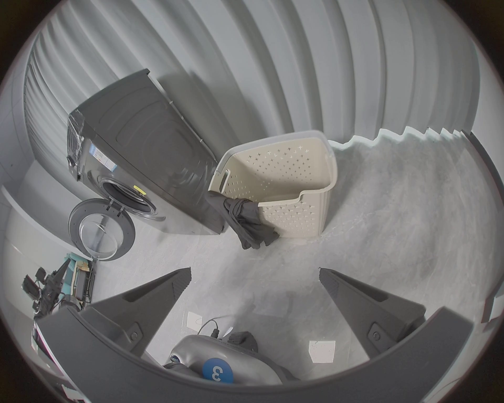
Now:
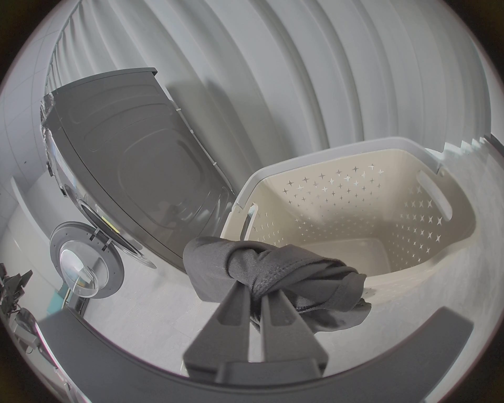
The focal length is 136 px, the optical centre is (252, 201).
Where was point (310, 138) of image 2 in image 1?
[274, 119]
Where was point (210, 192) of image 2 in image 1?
[199, 162]
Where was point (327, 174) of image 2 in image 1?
[271, 151]
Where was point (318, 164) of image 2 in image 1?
[265, 146]
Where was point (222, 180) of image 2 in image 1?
[208, 152]
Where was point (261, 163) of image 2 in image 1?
[237, 138]
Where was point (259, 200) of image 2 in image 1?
[231, 167]
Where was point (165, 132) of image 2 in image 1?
[165, 123]
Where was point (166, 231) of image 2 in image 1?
[175, 189]
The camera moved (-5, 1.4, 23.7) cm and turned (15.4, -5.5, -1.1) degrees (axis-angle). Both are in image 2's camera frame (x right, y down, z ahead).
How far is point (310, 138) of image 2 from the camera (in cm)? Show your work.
Match in image 1: (274, 119)
Lens distortion: too large to triangulate
Estimated depth ≈ 53.4 cm
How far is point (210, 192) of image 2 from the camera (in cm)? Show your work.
Match in image 1: (199, 162)
Lens distortion: small
Without the rotation = (199, 162) rotated by (-15.4, 5.5, 1.1) degrees = (216, 199)
Shift in y = 199 − 192 = 7 px, too small to triangulate
Estimated depth ≈ 48.9 cm
